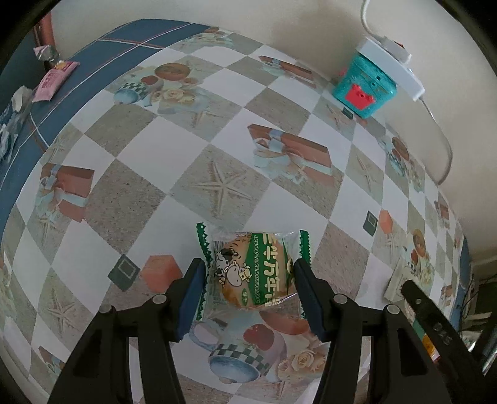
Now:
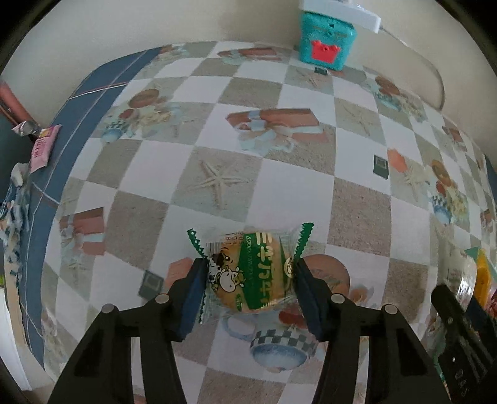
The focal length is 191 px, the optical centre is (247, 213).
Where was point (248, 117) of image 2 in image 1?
[269, 134]
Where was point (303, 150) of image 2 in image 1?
[310, 186]
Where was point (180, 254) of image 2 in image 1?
[166, 250]
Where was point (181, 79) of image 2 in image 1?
[217, 67]
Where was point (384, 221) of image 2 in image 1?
[358, 273]
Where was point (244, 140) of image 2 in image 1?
[259, 156]
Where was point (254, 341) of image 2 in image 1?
[215, 351]
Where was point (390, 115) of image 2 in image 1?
[393, 177]
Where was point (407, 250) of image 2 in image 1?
[369, 303]
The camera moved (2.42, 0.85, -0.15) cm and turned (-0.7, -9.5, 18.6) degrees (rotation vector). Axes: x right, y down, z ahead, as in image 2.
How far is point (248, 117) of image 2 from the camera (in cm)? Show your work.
Same point in image 1: (269, 134)
Lens distortion: too large to triangulate
Estimated depth ≈ 18.0 cm
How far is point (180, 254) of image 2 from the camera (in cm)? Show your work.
Same point in image 1: (166, 250)
Lens distortion: too large to triangulate
Estimated depth ≈ 14.2 cm
